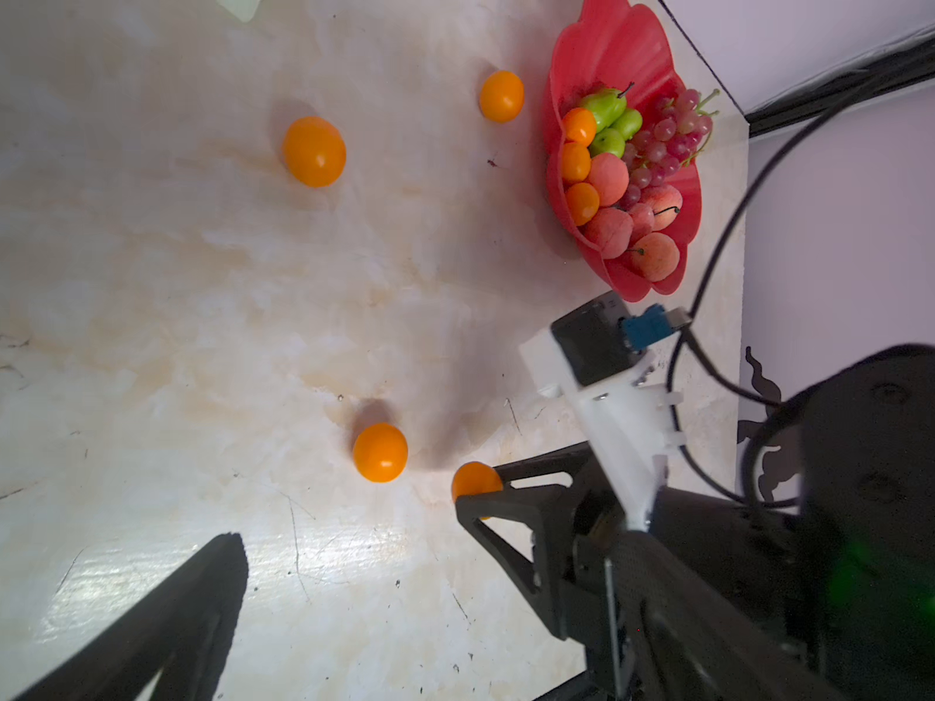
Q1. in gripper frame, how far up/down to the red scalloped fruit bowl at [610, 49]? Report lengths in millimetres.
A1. up: 146 millimetres

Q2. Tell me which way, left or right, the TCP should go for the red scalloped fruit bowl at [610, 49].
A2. right

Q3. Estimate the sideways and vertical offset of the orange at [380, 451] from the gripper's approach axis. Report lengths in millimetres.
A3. left: 24 millimetres and down: 67 millimetres

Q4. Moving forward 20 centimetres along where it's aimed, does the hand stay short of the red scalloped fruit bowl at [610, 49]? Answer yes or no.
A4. yes

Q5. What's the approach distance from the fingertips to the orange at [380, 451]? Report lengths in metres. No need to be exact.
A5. 0.11 metres

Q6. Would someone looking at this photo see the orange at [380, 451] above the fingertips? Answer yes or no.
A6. yes

